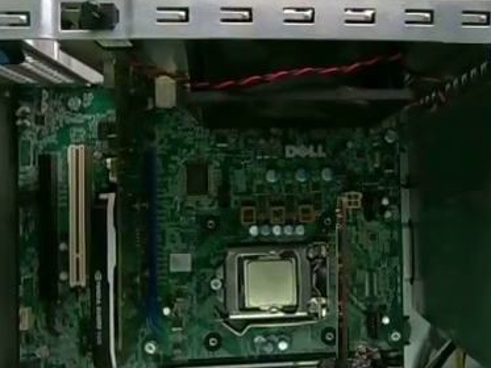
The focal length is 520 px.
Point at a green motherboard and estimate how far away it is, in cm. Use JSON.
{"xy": [196, 258], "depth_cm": 33.5}
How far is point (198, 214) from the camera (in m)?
0.336
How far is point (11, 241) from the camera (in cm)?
32.0
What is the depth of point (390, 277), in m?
0.347
